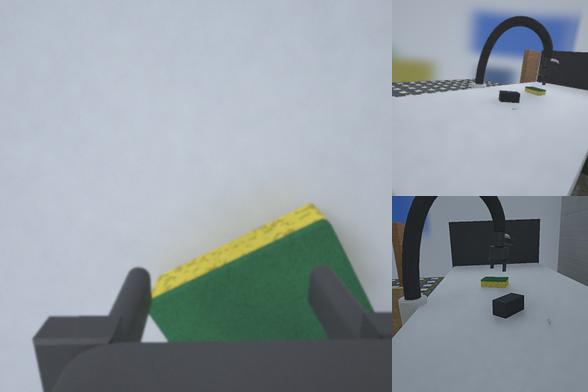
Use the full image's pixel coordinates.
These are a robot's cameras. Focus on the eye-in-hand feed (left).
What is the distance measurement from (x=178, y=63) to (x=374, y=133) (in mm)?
110

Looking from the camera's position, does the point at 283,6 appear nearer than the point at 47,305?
Yes

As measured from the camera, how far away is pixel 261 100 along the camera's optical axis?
15.4 centimetres

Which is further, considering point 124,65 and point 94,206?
point 94,206

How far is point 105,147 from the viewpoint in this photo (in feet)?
0.562

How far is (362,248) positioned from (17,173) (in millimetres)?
212

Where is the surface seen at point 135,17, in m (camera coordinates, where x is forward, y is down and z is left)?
(0.150, -0.090, 0.031)

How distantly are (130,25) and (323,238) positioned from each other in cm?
14.4

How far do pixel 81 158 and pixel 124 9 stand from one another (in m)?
0.082

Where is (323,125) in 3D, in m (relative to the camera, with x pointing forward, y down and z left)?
(0.154, -0.037, -0.068)

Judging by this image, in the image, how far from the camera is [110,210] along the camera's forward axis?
18.2 cm

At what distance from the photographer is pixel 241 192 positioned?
0.556ft

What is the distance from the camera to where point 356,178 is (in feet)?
0.523

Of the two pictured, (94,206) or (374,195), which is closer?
(374,195)

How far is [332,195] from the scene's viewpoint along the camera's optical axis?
164mm

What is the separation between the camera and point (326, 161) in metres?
0.159

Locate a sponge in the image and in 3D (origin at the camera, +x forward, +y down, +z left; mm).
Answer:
(254, 284), at (150, 46, -30)

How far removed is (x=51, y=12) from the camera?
0.506 feet
